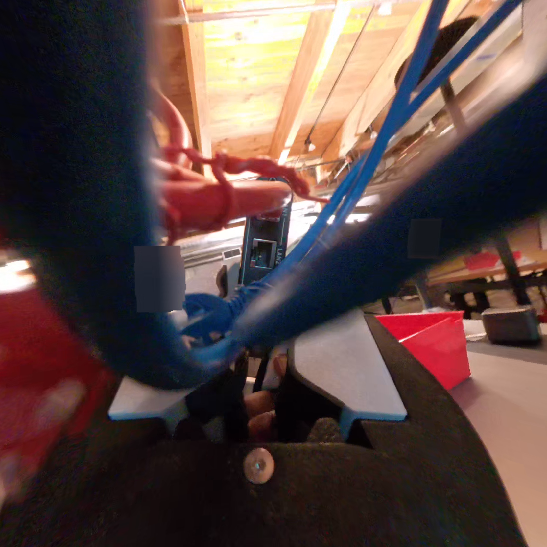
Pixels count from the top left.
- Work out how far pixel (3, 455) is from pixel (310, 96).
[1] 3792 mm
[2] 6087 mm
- 1
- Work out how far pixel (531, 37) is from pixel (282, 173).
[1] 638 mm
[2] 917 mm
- 1
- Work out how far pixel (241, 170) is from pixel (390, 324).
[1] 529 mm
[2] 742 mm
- 1
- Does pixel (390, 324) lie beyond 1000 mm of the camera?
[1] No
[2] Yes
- 1
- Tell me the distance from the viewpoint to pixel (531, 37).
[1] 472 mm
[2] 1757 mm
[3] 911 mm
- 1
